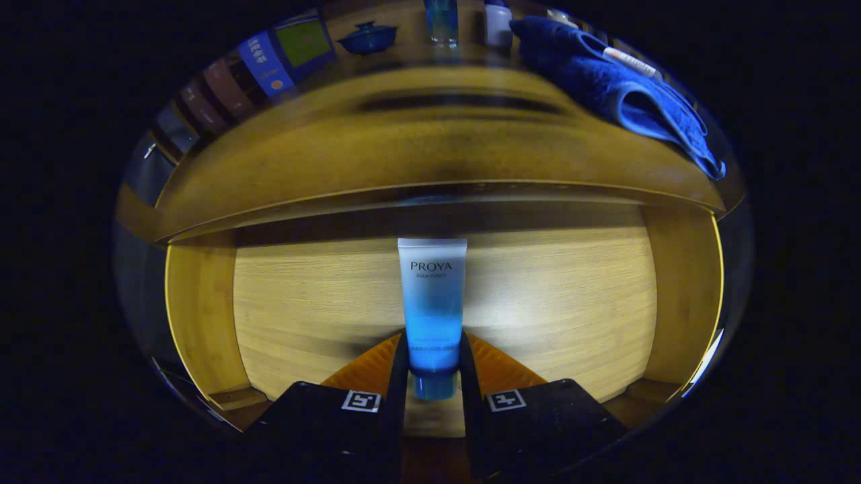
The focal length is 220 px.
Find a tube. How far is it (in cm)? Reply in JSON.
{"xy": [432, 302], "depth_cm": 10.9}
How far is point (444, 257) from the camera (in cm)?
10.3
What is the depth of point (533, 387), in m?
0.07
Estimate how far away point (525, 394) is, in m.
0.06
